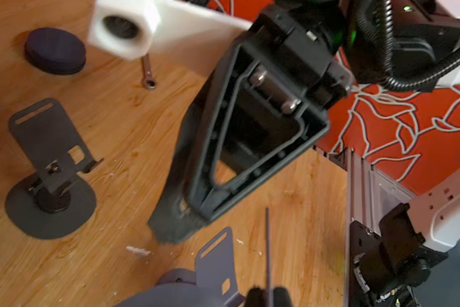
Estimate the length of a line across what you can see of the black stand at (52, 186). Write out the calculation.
Physical size ≈ 14.0 cm
Endpoints: (50, 238), (56, 100)
Size in the image = √((56 - 50)² + (238 - 100)²) = 138 px
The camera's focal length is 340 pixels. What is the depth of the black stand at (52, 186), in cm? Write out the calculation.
Depth = focal length · physical size / size in the image = 340 · 14.0 / 138 = 34.5 cm
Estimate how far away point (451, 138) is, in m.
0.76
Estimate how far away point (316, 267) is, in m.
0.52
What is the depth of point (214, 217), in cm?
14.8
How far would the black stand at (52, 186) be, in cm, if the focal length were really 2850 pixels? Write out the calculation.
Depth = focal length · physical size / size in the image = 2850 · 14.0 / 138 = 289.1 cm
